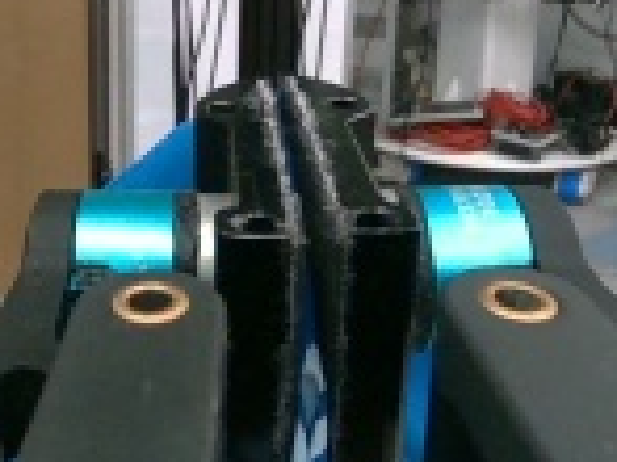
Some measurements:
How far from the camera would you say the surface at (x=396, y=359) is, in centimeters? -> 9 centimeters
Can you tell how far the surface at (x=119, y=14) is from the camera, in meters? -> 1.99 meters
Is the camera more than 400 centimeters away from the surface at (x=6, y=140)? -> no
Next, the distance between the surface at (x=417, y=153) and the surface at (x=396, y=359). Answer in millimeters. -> 3001 millimeters
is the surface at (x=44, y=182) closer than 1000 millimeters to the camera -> no
